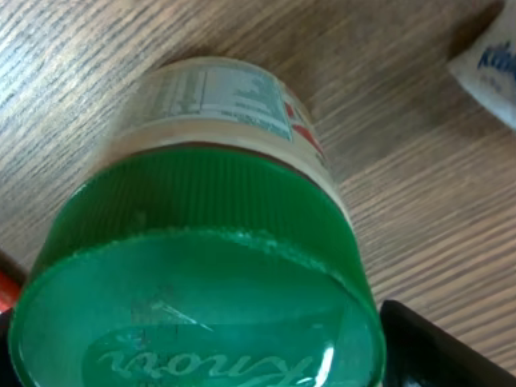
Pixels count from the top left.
Relative to the jaws, the side-to-side position of the green-lidded jar is 2 mm left.
In camera coordinates, the green-lidded jar has a depth of 65 mm.
In the gripper frame, the vertical correction needed to align with the green-lidded jar is 25 mm up.
